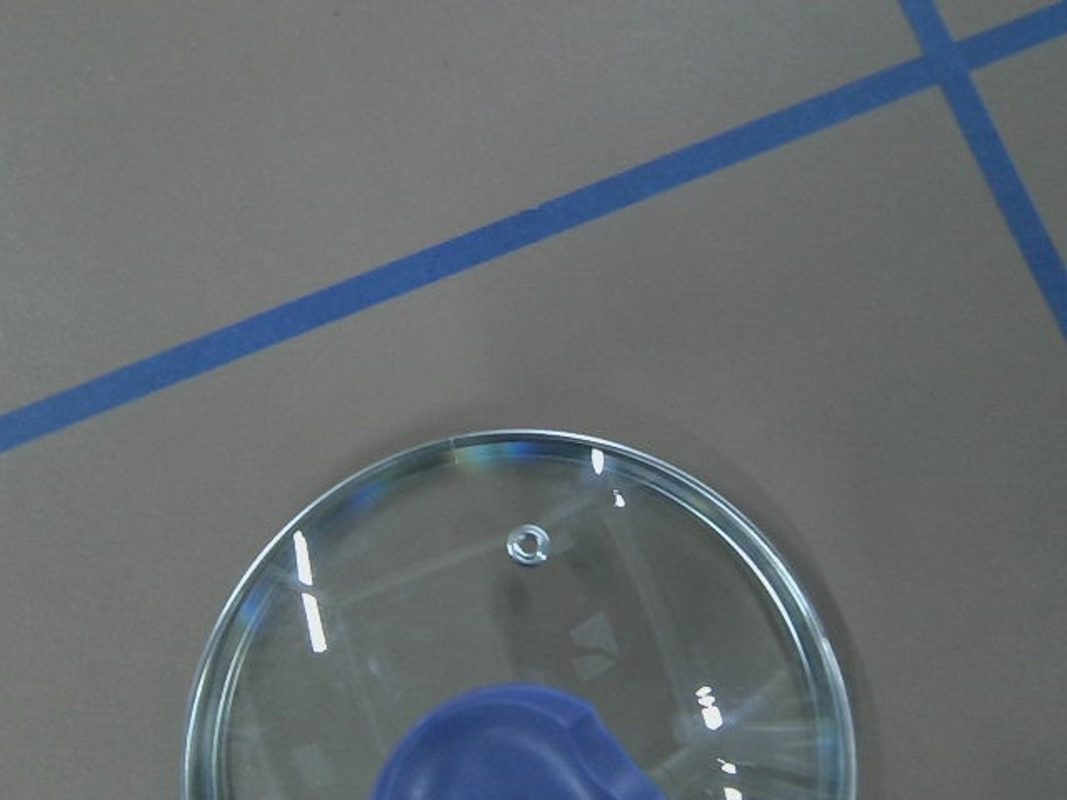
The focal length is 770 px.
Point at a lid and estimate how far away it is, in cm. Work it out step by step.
Position in the image: (536, 612)
Edge pixels: (222, 615), (814, 615)
Apparent size = 814 − 222 = 592 px
Real size ≈ 16.6 cm
Distance = focal length × real size / apparent size = 770 × 16.6 / 592 = 21.6 cm
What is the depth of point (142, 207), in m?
0.227
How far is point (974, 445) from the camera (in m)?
0.225
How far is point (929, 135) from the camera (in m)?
0.234
